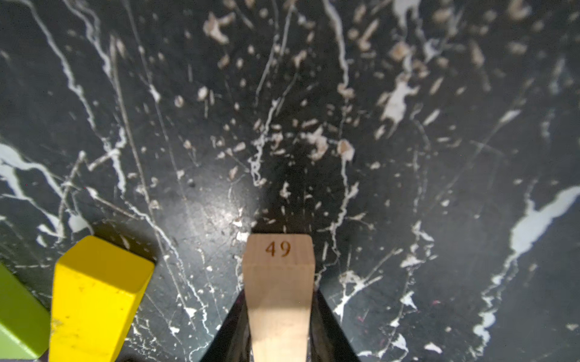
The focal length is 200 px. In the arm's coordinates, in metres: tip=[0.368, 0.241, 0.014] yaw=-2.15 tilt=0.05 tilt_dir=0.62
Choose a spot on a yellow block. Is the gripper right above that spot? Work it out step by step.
Yellow block: at (97, 297)
Spot straight below the gripper: (282, 298)
Error right in the picture ≈ -0.073 m
Error up in the picture ≈ 0.013 m
Picture right, in the arm's axes = (cos(yaw), sin(yaw)) = (cos(-2.15), sin(-2.15)) = (-0.547, -0.837)
Picture up, in the arm's axes = (-sin(yaw), cos(yaw)) = (0.837, -0.547)
Move = error right × picture right + error up × picture up = -0.073 × (-0.547, -0.837) + 0.013 × (0.837, -0.547) = (0.051, 0.054) m
Goal = tip + move = (0.368, 0.241) + (0.051, 0.054) = (0.419, 0.295) m
Distance to move = √(0.051² + 0.054²) = 0.074 m
Lined up (within 0.02 m)? 0.074 ≥ 0.02, so no
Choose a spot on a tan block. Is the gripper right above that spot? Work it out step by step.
Tan block: at (280, 269)
Spot straight below the gripper: (282, 298)
Error right in the picture ≈ 0.000 m
Error up in the picture ≈ 0.032 m
Picture right, in the arm's axes = (cos(yaw), sin(yaw)) = (cos(-2.15), sin(-2.15)) = (-0.547, -0.837)
Picture up, in the arm's axes = (-sin(yaw), cos(yaw)) = (0.837, -0.547)
Move = error right × picture right + error up × picture up = 0.000 × (-0.547, -0.837) + 0.032 × (0.837, -0.547) = (0.027, -0.018) m
Goal = tip + move = (0.368, 0.241) + (0.027, -0.018) = (0.395, 0.223) m
Distance to move = √(0.027² + (-0.018)²) = 0.032 m
Lined up (within 0.02 m)? 0.032 ≥ 0.02, so no
